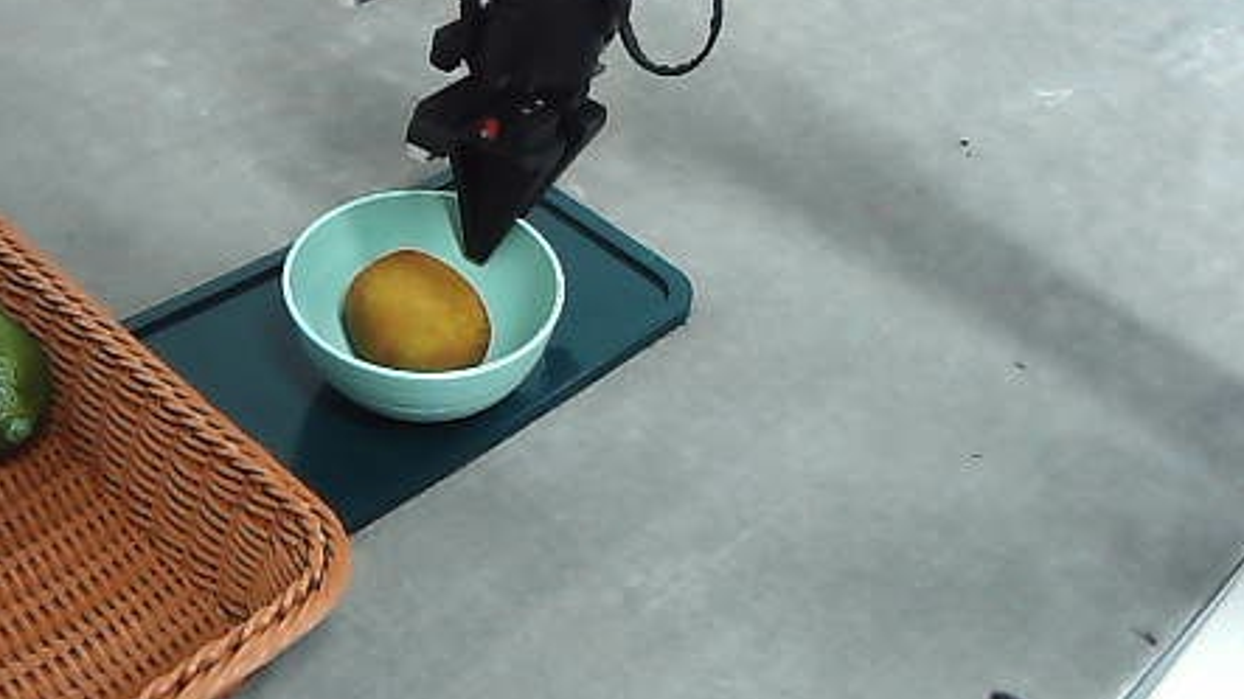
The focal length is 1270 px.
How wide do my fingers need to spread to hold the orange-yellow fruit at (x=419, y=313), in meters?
0.064m.
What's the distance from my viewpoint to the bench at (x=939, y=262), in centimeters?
68.3cm.
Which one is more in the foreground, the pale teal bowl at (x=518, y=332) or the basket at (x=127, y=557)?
The basket.
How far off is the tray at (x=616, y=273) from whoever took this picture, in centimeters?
65.0cm.
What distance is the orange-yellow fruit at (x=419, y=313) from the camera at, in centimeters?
54.8cm.
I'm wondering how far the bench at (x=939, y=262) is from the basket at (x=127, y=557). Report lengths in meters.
0.444m.
